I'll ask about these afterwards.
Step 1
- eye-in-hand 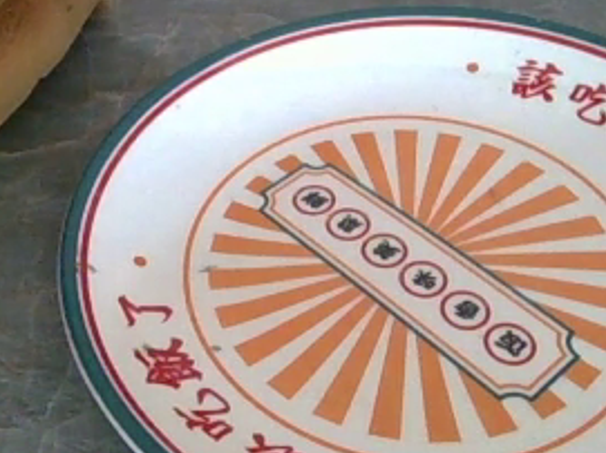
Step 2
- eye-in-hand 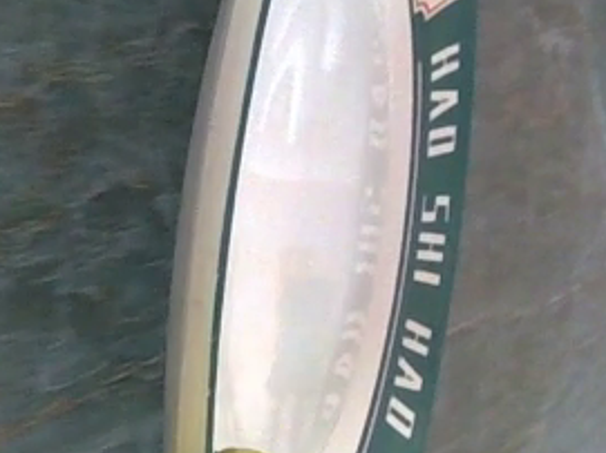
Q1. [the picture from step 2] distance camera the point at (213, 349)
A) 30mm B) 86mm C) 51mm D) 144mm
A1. B

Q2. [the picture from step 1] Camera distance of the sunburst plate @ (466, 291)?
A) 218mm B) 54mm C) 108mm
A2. A

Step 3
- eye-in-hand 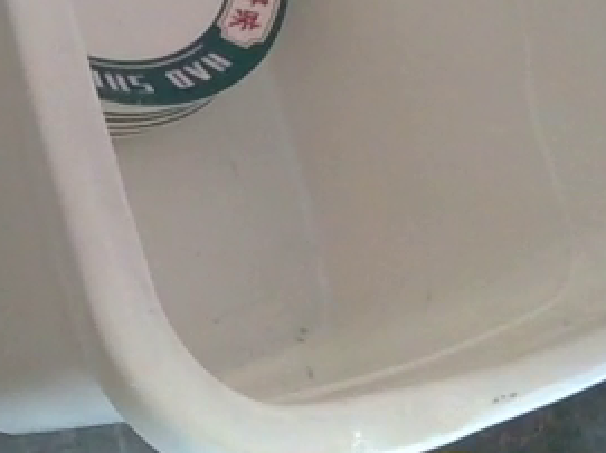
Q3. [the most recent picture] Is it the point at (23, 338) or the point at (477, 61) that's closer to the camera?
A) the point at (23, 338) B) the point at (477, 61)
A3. A

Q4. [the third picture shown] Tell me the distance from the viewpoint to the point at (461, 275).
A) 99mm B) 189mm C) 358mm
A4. C

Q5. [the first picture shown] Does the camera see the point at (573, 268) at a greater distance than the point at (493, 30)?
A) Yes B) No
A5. B

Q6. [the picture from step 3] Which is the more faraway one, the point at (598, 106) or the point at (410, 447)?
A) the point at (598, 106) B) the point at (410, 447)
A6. A

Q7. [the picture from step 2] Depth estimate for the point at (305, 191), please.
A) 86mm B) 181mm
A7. B

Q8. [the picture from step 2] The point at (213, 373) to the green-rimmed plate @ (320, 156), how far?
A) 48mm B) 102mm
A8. B

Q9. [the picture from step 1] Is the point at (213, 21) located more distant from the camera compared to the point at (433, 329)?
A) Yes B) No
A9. A

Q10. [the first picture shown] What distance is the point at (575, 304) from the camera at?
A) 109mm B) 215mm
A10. B

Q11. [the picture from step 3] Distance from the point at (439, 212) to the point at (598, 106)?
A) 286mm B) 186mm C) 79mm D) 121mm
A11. C

